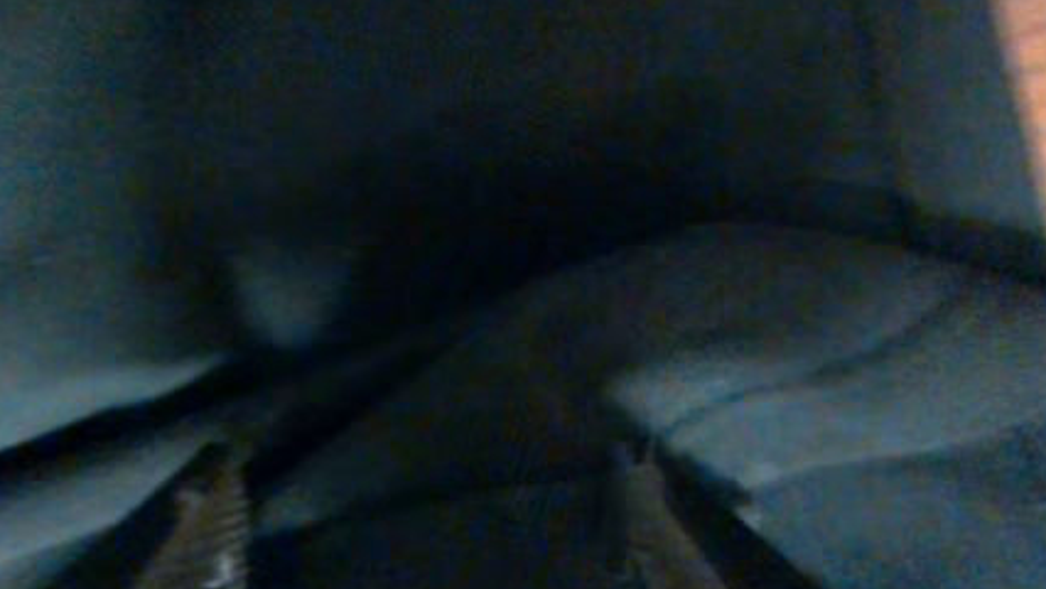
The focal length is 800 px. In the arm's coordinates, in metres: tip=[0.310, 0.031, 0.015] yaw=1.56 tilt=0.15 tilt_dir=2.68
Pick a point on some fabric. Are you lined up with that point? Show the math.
Fabric: at (175, 72)
Spot straight below the gripper: (416, 459)
Error right in the picture ≈ -0.031 m
Error up in the picture ≈ 0.049 m
Picture right, in the arm's axes = (cos(yaw), sin(yaw)) = (cos(1.56), sin(1.56)) = (0.011, 1.000)
Picture up, in the arm's axes = (-sin(yaw), cos(yaw)) = (-1.000, 0.011)
Move = error right · picture right + error up · picture up = -0.031 · (0.011, 1.000) + 0.049 · (-1.000, 0.011) = (-0.049, -0.030) m
New position = tip + move = (0.310, 0.031) + (-0.049, -0.030) = (0.261, 0.001) m
Length of the move = √((-0.049)² + (-0.030)²) = 0.057 m
Lined up (within 0.02 m)? 0.057 ≥ 0.02, so no
